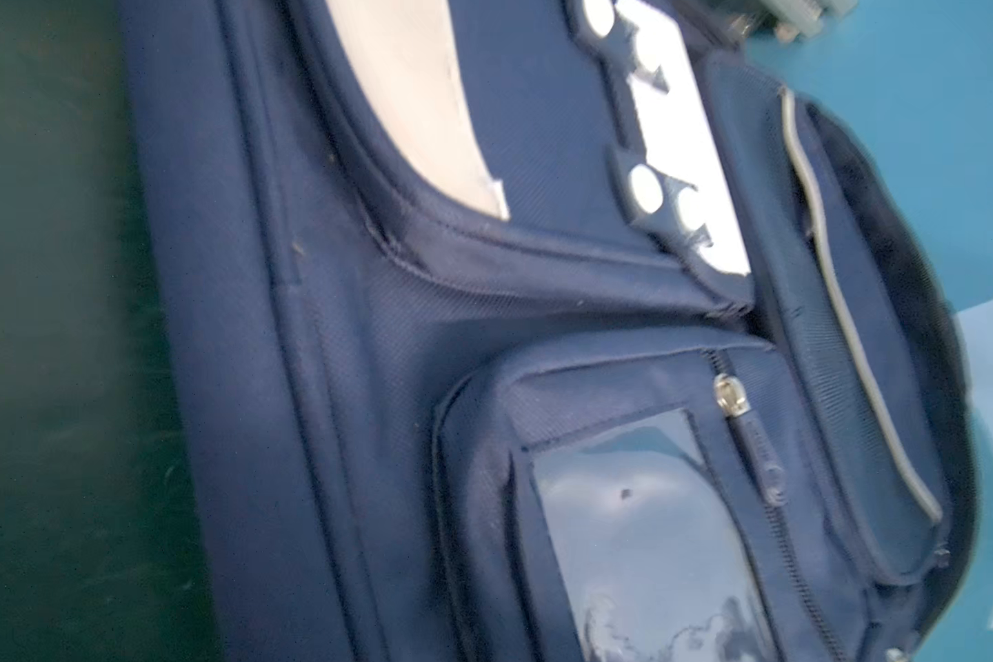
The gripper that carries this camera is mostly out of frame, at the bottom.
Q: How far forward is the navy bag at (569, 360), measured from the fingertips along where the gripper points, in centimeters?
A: About 3.0 centimeters along the axis.
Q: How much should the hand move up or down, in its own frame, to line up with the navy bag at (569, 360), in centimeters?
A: Shift 4.8 centimeters up.
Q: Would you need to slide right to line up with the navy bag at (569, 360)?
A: Yes.
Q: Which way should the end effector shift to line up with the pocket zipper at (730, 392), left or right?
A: Looks like right.
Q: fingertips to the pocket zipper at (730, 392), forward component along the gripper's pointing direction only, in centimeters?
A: Approx. 6.5 centimeters.
